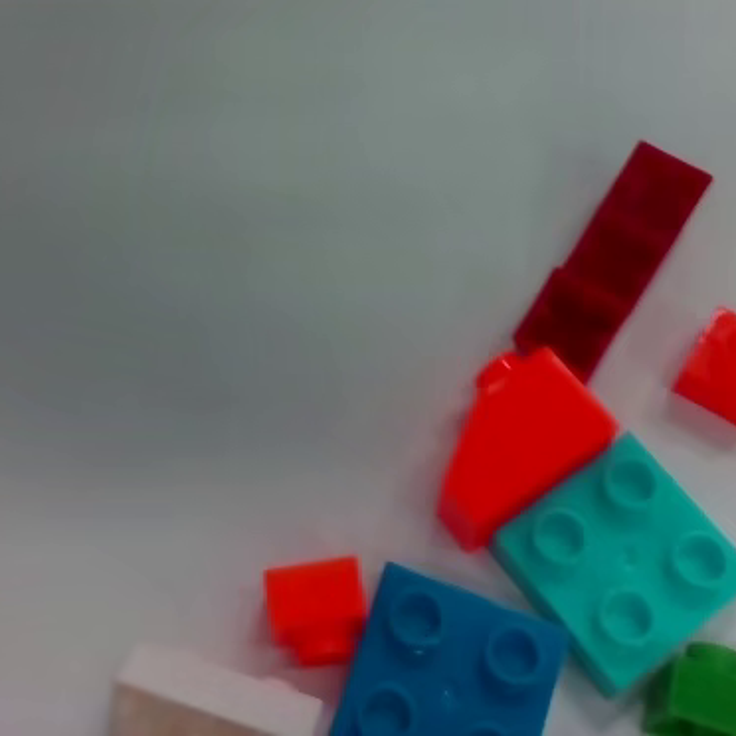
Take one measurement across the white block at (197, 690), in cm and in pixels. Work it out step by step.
Actual size: about 2.7 cm
Endpoints: (115, 690), (291, 690)
Apparent size = 291 - 115 = 176 px
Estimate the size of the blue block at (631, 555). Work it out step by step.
Actual size: about 3.1 cm
Endpoints: (555, 616), (696, 504)
Apparent size = sqrt((696 - 555)^2 + (616 - 504)^2) = 180 px
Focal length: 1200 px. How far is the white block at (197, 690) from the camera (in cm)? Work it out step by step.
Depth = focal length * actual size / apparent size = 1200 * 2.7 / 176 = 18.4 cm
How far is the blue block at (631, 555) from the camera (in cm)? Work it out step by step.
Depth = focal length * actual size / apparent size = 1200 * 3.1 / 180 = 20.7 cm
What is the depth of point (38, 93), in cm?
25.5
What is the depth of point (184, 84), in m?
0.255
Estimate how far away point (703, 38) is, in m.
0.257
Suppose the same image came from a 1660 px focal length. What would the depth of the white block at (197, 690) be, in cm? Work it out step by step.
Depth = focal length * actual size / apparent size = 1660 * 2.7 / 176 = 25.5 cm
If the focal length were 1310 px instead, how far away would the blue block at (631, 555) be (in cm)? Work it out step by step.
Depth = focal length * actual size / apparent size = 1310 * 3.1 / 180 = 22.6 cm
